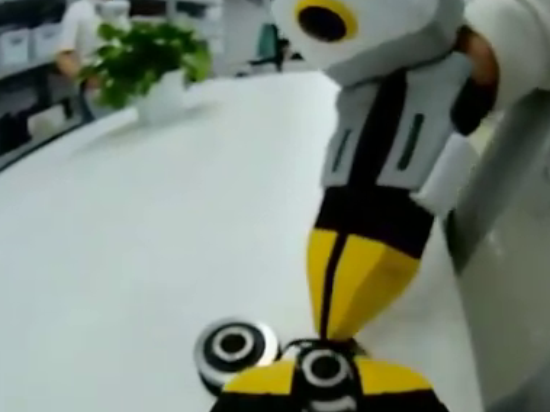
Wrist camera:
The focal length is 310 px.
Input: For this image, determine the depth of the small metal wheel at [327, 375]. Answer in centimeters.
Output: approximately 11.7 centimetres
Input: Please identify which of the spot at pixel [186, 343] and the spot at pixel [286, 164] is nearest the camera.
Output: the spot at pixel [186, 343]
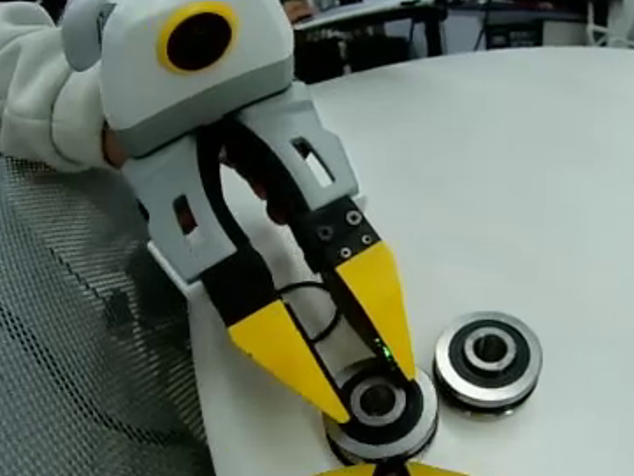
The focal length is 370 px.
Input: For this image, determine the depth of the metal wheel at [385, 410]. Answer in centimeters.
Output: approximately 12.0 centimetres
